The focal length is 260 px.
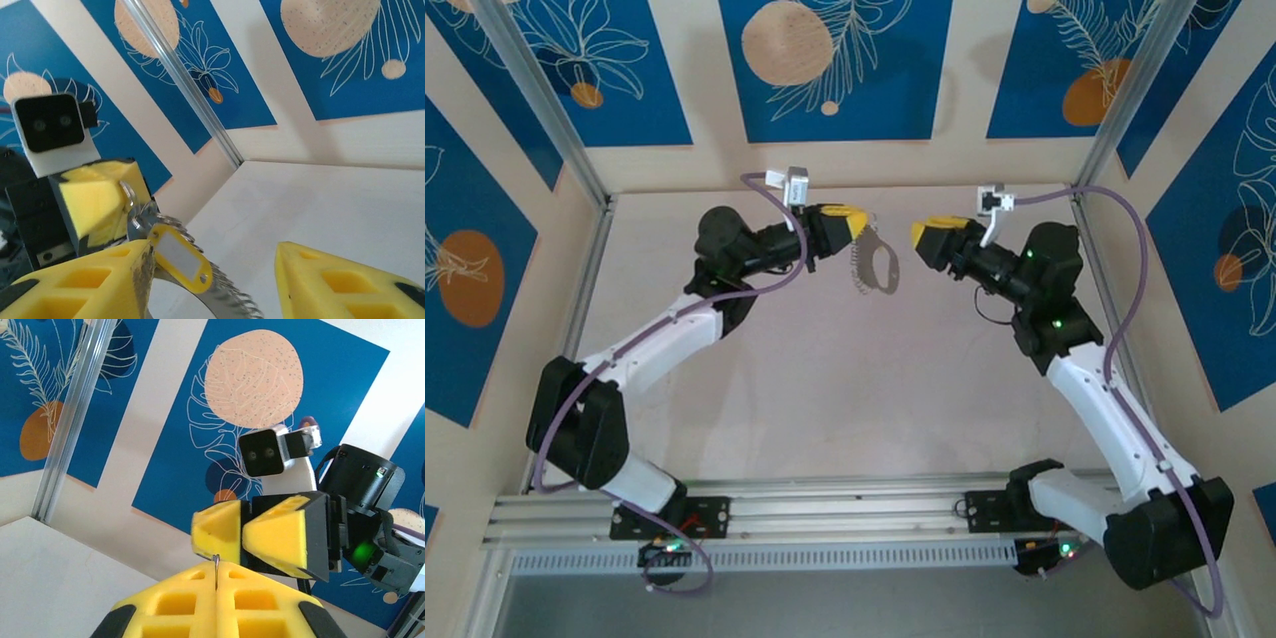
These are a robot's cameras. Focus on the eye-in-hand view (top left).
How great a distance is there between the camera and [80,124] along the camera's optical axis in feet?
0.69

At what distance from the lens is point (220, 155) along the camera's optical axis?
3.220 feet

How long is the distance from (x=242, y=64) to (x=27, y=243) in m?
0.62

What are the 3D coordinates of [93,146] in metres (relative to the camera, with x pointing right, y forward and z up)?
(-0.099, 0.217, 0.011)

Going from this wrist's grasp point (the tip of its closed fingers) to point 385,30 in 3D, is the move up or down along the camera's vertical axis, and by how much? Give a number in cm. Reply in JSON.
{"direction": "up", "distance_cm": 24.0}

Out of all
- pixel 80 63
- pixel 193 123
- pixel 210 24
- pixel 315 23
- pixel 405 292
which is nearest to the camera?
pixel 405 292

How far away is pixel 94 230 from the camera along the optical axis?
146 millimetres

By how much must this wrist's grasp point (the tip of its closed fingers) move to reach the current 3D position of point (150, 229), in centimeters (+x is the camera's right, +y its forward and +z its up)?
(-3.9, 6.6, -0.9)

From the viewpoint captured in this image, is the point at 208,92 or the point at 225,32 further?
the point at 208,92

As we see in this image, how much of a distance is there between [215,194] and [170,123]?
0.917ft

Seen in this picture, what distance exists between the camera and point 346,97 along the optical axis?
53.7 centimetres

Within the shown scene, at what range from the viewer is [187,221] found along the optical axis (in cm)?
91.0

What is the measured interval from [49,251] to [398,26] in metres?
0.53

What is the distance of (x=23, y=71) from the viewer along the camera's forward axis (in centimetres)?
64.4

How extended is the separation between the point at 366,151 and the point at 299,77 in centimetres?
23.0

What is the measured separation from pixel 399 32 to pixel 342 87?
0.451 feet

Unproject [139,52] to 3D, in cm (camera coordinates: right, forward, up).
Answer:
(-22.0, 80.1, 33.1)

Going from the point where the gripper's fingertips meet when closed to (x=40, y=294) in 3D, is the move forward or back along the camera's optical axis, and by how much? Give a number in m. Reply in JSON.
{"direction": "back", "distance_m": 0.035}

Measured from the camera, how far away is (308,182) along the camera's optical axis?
675 mm

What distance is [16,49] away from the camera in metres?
0.64

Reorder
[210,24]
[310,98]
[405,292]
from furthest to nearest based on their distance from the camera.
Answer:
[210,24] > [310,98] > [405,292]

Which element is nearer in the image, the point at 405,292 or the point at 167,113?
the point at 405,292

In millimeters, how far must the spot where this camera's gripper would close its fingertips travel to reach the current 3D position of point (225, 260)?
565

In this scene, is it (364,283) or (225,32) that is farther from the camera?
(225,32)

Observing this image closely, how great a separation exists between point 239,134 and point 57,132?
74.0 cm

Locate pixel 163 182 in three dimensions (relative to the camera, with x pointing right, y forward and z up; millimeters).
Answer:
(-158, 857, -75)

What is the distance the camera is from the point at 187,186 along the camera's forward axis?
2.974ft
